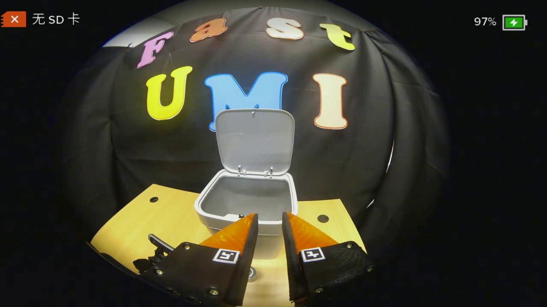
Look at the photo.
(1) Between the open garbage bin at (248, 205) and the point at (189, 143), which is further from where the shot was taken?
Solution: Farther: the point at (189, 143)
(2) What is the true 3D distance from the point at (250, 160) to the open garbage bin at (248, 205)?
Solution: Just about 0.190 m.
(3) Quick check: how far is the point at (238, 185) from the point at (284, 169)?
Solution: It comes to 0.148 m.
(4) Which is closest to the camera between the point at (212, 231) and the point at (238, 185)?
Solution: It's the point at (212, 231).
